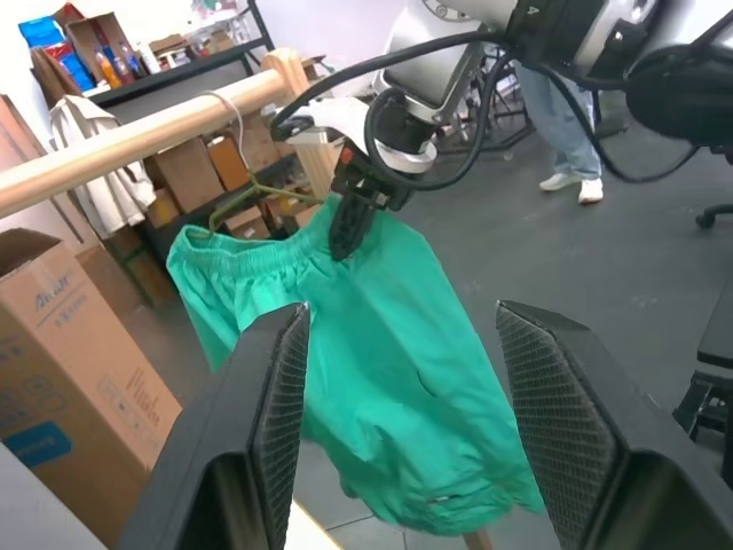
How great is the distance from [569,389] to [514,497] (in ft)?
1.354

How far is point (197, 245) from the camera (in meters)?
0.424

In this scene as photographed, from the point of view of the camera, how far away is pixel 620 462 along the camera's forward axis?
0.061m

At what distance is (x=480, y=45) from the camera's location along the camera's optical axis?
27.3 cm

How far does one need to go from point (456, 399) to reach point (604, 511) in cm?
32.5

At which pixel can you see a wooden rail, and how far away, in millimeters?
(127,136), 395 millimeters

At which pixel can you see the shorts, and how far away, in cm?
(379, 344), 39.2 cm

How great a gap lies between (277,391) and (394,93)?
10.33 inches

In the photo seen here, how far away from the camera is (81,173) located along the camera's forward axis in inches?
15.23

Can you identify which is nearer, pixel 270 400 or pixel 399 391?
pixel 270 400

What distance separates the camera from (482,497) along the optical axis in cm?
41.6

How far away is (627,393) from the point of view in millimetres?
67

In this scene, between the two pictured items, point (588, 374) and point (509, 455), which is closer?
point (588, 374)

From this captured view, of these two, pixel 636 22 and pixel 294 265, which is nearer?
pixel 636 22

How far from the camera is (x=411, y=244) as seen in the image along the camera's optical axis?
0.371 m

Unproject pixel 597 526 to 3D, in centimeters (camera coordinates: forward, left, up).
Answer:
(6.7, -3.5, -3.8)

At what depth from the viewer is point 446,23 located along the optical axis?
0.886ft

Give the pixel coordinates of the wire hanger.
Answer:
(254, 180)

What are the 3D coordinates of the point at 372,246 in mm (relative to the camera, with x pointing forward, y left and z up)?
(377, -5, 25)

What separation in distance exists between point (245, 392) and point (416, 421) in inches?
14.06
